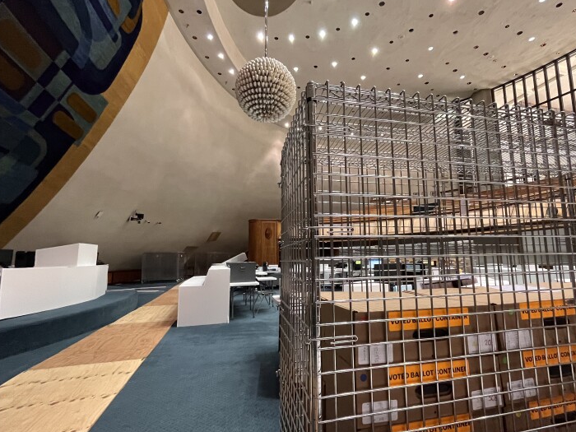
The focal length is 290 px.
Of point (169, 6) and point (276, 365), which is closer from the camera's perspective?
point (276, 365)

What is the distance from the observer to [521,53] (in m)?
7.15

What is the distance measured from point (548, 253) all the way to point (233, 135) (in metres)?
8.91

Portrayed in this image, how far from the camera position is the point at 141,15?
4.98 m

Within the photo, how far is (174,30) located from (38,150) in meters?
3.26

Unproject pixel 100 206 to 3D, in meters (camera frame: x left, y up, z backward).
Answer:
(4.40, 0.19, -7.31)

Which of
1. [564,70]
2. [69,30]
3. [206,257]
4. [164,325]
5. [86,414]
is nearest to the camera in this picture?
[86,414]

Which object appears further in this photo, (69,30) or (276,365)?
(69,30)

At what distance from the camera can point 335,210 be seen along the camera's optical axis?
105cm

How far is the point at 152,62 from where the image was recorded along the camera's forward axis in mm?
5833

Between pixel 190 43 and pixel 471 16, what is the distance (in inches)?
237

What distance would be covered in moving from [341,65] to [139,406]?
781cm

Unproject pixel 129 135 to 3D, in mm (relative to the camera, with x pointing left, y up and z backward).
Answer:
(3267, 1673, -6422)

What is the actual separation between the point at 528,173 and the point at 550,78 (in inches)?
442

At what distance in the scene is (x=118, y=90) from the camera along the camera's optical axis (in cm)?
558

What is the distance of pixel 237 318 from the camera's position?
533 centimetres

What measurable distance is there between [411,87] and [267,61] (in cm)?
720

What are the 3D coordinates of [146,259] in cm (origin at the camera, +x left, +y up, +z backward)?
(500, -161, -1083)

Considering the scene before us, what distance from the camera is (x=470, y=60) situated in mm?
7248

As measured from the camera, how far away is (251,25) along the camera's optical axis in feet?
20.5

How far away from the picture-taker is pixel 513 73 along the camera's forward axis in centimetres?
814

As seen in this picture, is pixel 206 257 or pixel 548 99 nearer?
pixel 548 99

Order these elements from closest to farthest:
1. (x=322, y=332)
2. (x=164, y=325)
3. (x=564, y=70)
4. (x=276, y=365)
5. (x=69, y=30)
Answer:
(x=322, y=332) < (x=276, y=365) < (x=69, y=30) < (x=164, y=325) < (x=564, y=70)
